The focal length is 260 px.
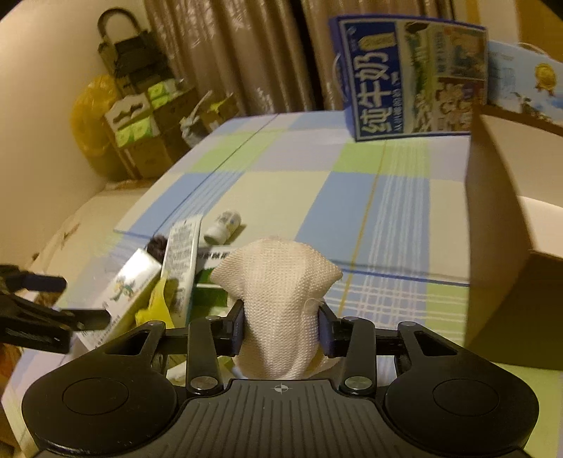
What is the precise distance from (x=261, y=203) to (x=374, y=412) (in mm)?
329

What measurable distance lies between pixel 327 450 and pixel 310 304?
8.7 cm

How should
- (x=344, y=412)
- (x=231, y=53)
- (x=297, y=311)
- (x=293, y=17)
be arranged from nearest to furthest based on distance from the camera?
(x=344, y=412) < (x=297, y=311) < (x=293, y=17) < (x=231, y=53)

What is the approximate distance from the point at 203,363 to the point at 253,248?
7.9cm

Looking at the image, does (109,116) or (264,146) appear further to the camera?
(109,116)

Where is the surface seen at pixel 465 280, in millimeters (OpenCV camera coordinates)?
(173, 34, 202)

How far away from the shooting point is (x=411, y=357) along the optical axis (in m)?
0.064

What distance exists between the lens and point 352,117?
40.5 centimetres

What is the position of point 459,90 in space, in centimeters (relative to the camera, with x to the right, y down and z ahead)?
(31.3, -27.0, 32.3)

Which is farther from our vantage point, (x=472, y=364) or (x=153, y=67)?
(x=153, y=67)

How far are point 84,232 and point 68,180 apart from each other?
0.484 m

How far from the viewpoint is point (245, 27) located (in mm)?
1145

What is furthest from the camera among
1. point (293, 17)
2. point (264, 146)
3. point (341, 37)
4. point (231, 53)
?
point (231, 53)

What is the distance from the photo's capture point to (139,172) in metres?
1.220

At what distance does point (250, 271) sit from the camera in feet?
0.435

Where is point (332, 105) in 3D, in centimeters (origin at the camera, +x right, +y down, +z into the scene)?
(30.0, -79.0, 133.2)

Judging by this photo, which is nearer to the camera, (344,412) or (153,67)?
(344,412)

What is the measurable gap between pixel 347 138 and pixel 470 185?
10.03 inches

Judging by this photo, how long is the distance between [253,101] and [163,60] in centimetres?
83.4

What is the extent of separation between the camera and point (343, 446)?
3.8 cm

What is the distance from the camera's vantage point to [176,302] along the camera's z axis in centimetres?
22.2

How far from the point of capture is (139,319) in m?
0.215

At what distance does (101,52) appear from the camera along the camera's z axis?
1071 mm
